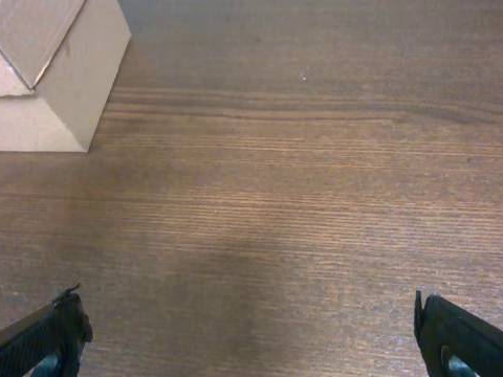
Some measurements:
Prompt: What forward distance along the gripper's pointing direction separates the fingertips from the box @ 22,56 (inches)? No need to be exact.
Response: Approximately 5 in.

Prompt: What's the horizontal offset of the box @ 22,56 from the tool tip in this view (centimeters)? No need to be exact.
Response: Probably 12 cm left.

